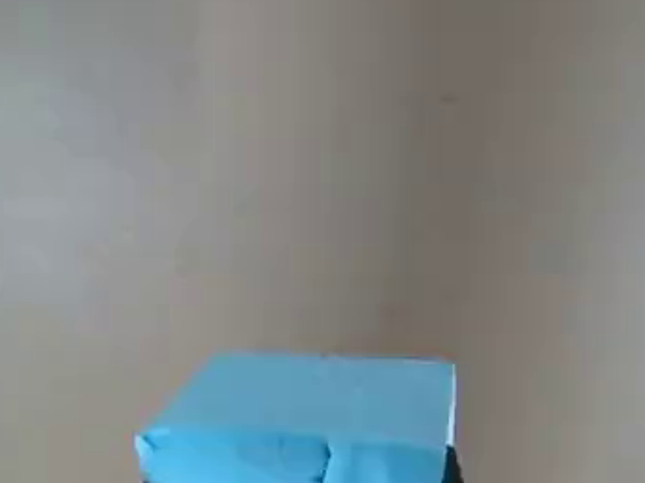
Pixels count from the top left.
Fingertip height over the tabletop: 23.4cm
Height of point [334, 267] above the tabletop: 0.0cm
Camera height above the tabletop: 35.9cm
